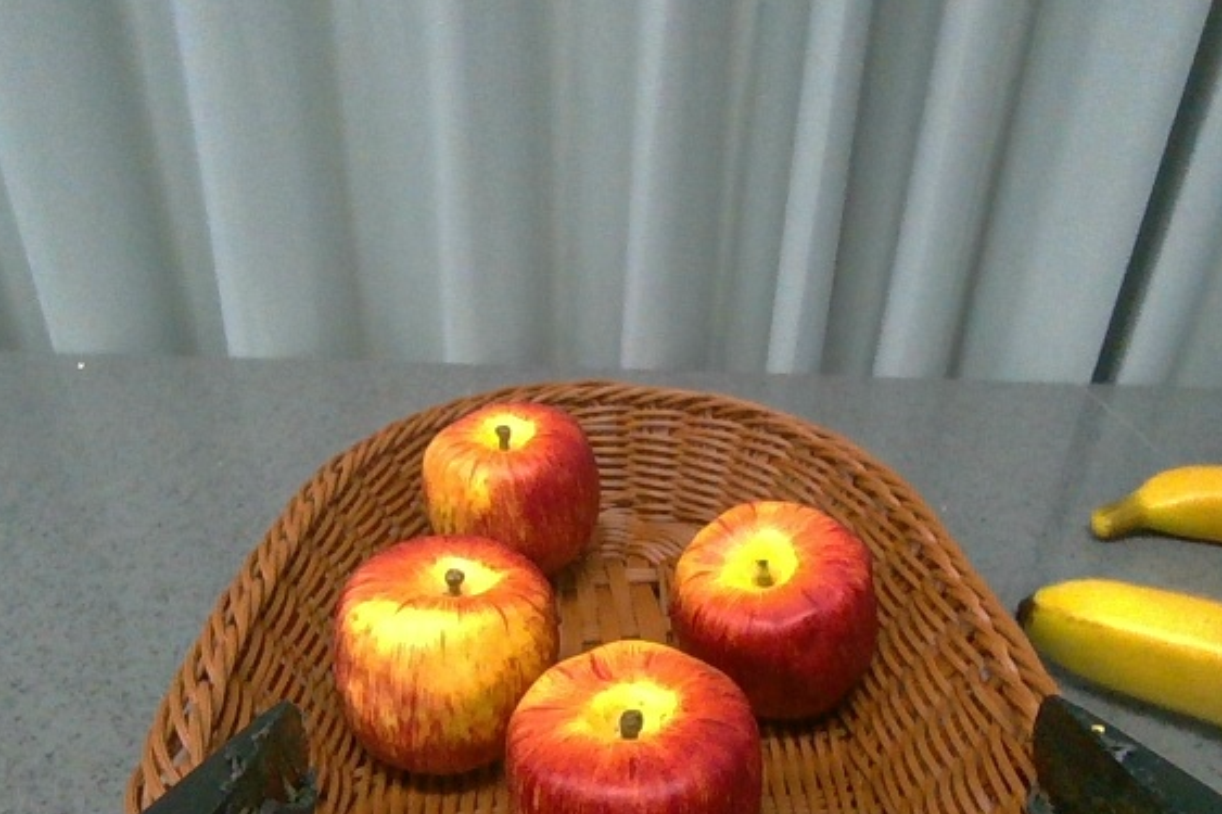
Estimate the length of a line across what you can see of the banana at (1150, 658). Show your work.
Actual span ≈ 4.2 cm
Endpoints: (1137, 698), (1172, 594)
Span in the image = √((1172 - 1137)² + (698 - 594)²) = 110 px
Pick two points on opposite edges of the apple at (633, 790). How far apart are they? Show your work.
Actual span ≈ 6.2 cm
Endpoints: (508, 790), (760, 790)
Span in the image = 760 - 508 = 252 px
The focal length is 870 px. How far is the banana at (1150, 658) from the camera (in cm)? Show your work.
Depth = focal length · actual span / span in the image = 870 · 4.2 / 110 = 33.2 cm
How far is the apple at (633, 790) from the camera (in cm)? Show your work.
Depth = focal length · actual span / span in the image = 870 · 6.2 / 252 = 21.4 cm
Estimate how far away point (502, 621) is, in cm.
25.1
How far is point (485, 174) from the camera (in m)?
0.59
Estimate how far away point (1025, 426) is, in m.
0.56
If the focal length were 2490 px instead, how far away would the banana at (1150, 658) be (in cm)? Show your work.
Depth = focal length · actual span / span in the image = 2490 · 4.2 / 110 = 95.1 cm
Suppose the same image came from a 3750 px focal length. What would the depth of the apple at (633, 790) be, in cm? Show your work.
Depth = focal length · actual span / span in the image = 3750 · 6.2 / 252 = 92.3 cm
